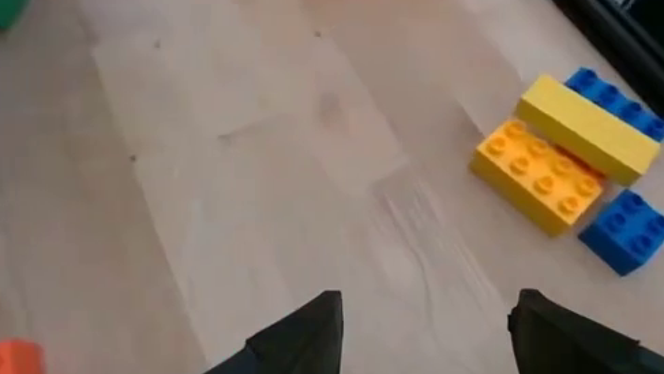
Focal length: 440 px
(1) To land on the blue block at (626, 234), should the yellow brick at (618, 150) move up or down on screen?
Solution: Down.
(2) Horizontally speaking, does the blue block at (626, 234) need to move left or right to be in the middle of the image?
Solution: Left.
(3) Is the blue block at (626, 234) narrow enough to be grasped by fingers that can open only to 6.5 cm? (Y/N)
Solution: Y.
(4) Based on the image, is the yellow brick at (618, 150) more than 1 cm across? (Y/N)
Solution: Y.
